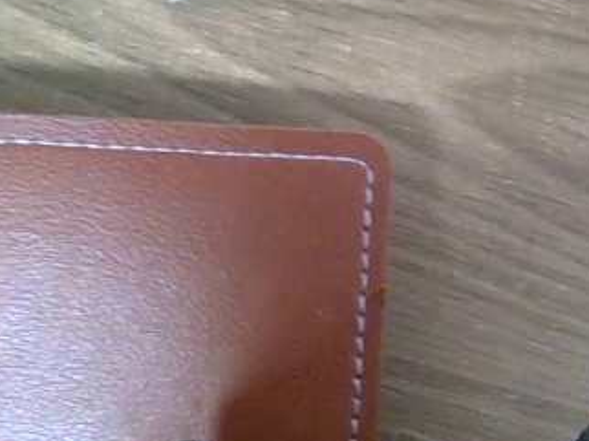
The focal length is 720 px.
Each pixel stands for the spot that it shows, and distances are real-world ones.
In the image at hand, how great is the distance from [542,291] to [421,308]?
19 mm

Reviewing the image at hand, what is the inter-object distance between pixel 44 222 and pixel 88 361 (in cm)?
1.9

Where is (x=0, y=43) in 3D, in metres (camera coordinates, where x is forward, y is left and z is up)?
(0.117, 0.044, 0.027)

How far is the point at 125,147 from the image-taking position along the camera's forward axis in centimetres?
9.7

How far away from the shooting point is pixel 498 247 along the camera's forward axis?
0.355 feet

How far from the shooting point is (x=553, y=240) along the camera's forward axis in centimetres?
10.7

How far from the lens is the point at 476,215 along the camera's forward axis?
108 millimetres

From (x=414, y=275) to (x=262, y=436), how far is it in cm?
3.3

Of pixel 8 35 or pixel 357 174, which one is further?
pixel 8 35

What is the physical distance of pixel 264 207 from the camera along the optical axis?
0.096 metres

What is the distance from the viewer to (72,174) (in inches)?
3.86

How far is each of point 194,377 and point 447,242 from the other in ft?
0.139

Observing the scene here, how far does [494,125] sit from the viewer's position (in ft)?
0.352

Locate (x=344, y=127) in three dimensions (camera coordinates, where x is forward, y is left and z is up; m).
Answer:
(0.110, -0.008, 0.014)

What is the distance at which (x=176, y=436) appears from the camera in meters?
0.099

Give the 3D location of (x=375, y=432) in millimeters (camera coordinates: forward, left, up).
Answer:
(98, -11, -30)

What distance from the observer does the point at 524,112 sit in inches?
4.19

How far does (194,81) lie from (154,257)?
3.1 centimetres
